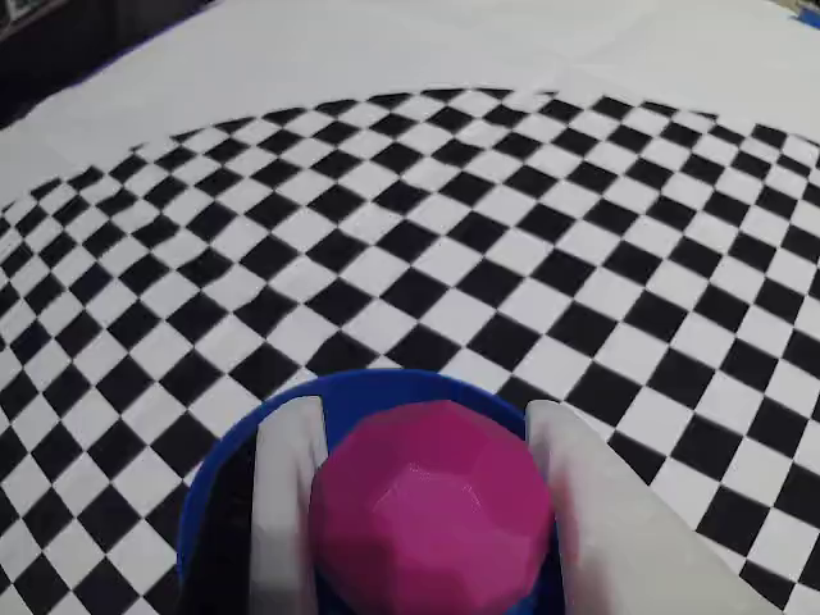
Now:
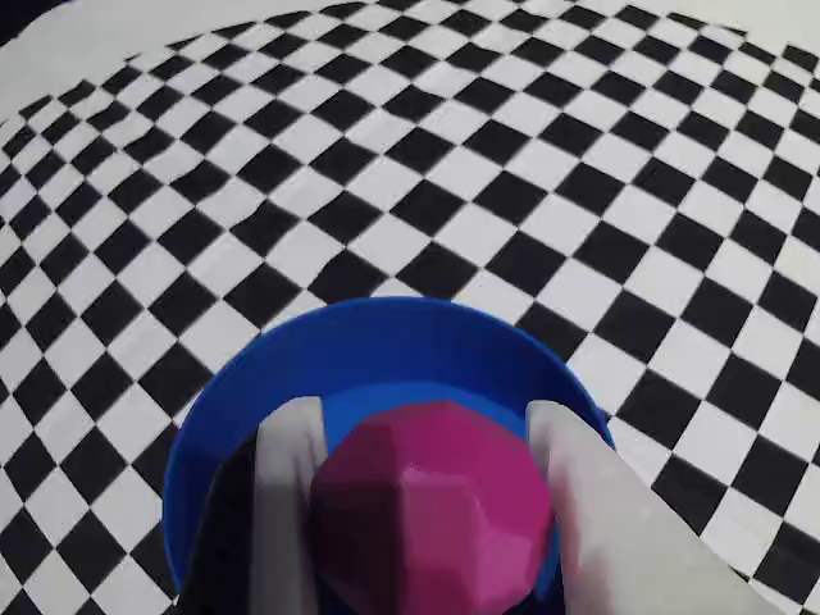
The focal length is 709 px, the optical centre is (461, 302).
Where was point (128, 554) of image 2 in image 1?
[141, 596]
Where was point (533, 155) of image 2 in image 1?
[511, 243]
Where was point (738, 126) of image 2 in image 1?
[705, 206]
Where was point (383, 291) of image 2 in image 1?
[375, 365]
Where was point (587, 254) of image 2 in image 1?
[559, 331]
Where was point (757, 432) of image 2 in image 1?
[720, 484]
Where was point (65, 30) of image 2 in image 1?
[72, 115]
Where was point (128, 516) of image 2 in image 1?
[142, 565]
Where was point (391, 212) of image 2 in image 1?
[381, 297]
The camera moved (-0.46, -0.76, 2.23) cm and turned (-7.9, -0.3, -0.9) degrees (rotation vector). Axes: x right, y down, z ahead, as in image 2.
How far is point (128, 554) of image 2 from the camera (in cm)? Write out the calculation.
Match in image 1: (141, 596)
Lens distortion: too large to triangulate
Estimated depth ≈ 17.3 cm
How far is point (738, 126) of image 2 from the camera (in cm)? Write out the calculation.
Match in image 1: (705, 206)
Lens distortion: too large to triangulate
Estimated depth ≈ 27.0 cm
